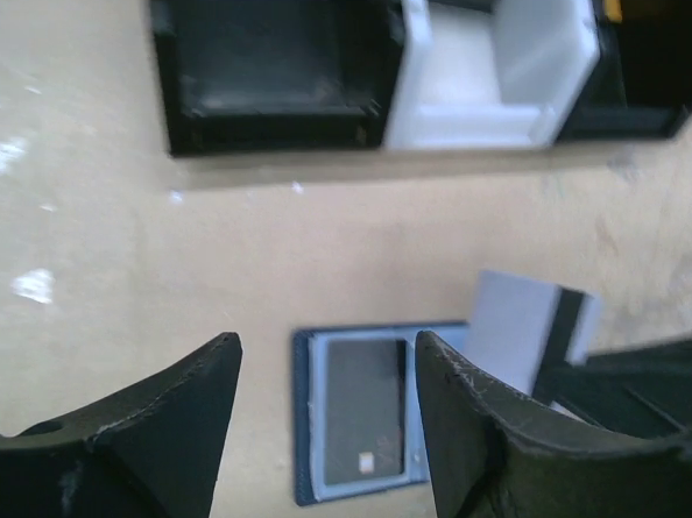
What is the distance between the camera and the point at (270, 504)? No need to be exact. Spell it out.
two hundred sixty-one millimetres
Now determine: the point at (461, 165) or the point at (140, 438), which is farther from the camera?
the point at (461, 165)
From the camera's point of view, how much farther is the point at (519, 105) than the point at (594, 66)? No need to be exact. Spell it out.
forty-seven millimetres
